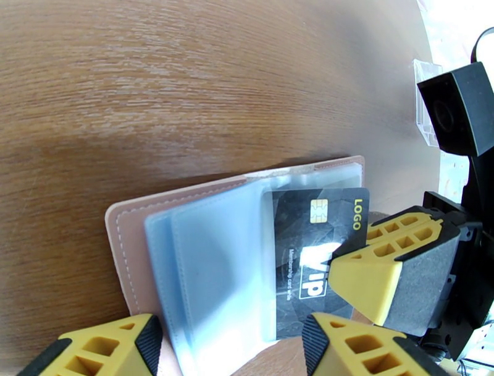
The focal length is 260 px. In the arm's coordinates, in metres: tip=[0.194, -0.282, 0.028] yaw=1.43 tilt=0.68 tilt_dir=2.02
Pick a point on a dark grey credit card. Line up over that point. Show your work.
Dark grey credit card: at (312, 247)
Where the gripper would land: (220, 307)
Offset right in the image ≈ 0.044 m
Offset up in the image ≈ 0.021 m
Image right, in the arm's axes = (cos(yaw), sin(yaw)) = (cos(1.43), sin(1.43)) = (0.140, 0.990)
Image up, in the arm's axes = (-sin(yaw), cos(yaw)) = (-0.990, 0.140)
Move = offset right · image right + offset up · image up = 0.044 · (0.140, 0.990) + 0.021 · (-0.990, 0.140) = (-0.015, 0.046) m
Goal = tip + move = (0.194, -0.282) + (-0.015, 0.046) = (0.179, -0.236) m
Length of the move = √((-0.015)² + 0.046²) = 0.048 m
Lined up already (within 0.02 m)? 0.048 ≥ 0.02, so no
